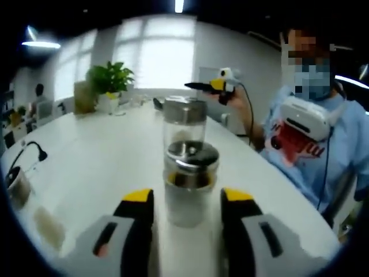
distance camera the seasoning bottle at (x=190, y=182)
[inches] 3.1 in
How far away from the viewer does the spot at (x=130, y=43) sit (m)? 1.711 m
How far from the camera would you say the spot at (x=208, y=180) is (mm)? 82 mm
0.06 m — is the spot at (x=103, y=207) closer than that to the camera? no
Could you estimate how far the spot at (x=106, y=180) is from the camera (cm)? 15.3 cm
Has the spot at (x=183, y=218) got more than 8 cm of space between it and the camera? yes
